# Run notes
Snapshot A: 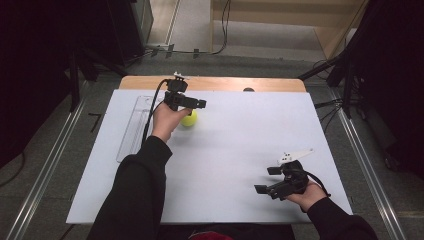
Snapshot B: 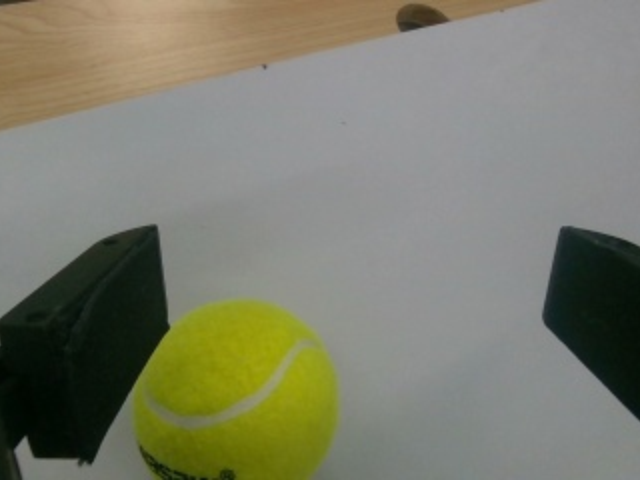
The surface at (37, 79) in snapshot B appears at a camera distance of 22cm.
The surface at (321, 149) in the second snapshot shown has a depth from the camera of 24cm.
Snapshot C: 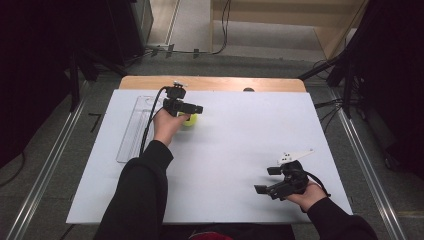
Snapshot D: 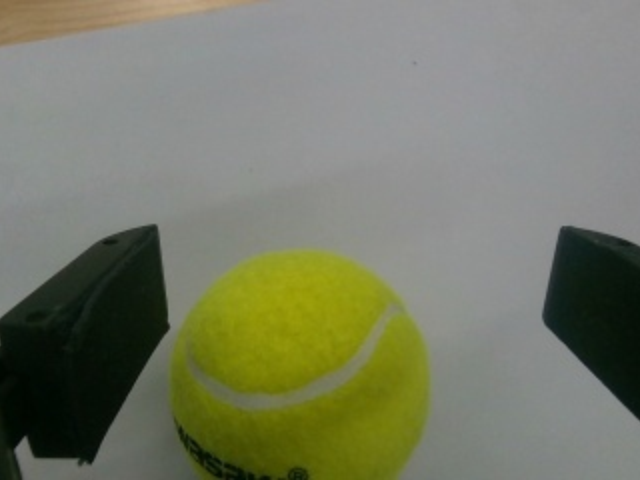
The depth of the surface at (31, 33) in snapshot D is 18cm.
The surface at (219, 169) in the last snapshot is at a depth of 17cm.
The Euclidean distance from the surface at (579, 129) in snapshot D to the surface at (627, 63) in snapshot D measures 7cm.
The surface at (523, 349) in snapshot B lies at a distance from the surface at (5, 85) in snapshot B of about 29cm.
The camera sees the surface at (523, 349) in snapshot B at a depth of 22cm.
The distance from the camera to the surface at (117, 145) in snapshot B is 21cm.
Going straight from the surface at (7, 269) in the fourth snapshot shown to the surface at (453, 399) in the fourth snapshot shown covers 16cm.
